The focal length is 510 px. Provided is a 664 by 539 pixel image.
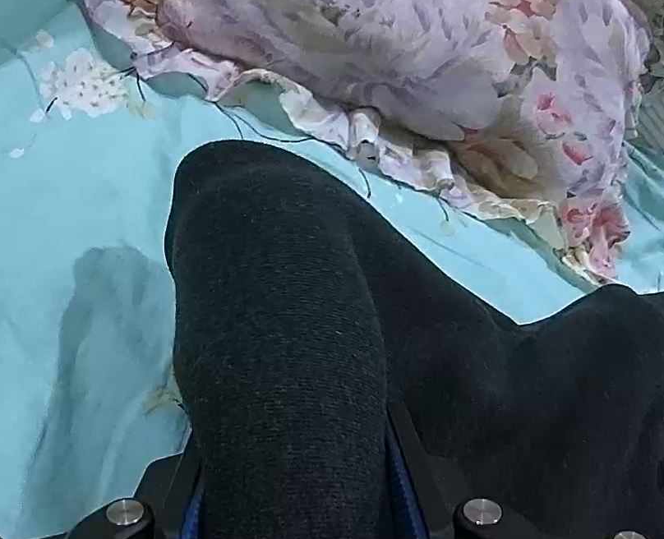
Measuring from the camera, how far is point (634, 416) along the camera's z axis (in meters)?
0.158

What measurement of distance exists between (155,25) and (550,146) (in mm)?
285

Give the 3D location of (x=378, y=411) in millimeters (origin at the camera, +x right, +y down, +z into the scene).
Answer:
(10, 30, 103)

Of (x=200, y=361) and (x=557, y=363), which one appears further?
(x=557, y=363)

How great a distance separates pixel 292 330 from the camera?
105 millimetres

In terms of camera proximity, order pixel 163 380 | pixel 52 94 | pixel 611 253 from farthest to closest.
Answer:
pixel 611 253 → pixel 52 94 → pixel 163 380

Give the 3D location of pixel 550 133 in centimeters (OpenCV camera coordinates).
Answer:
(16.1, -10.0, 33.8)

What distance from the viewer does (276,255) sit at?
0.393 ft

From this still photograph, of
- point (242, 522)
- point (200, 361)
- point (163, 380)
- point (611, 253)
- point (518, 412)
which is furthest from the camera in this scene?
point (611, 253)

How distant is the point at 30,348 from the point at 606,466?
208mm

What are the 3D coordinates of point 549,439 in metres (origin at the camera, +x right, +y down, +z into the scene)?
(0.072, 0.055, 0.149)

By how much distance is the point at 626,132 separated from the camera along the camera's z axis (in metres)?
0.423

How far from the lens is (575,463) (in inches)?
5.69

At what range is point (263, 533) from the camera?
8.0 centimetres

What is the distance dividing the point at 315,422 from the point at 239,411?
15mm

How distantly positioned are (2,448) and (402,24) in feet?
1.022

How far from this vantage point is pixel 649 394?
0.534 ft

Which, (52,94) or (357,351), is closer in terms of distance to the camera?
(357,351)

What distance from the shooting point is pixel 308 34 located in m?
0.296

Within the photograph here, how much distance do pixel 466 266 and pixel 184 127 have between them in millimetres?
183

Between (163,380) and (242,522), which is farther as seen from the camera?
(163,380)

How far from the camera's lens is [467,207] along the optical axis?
0.336m

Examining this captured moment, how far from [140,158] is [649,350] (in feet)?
0.790
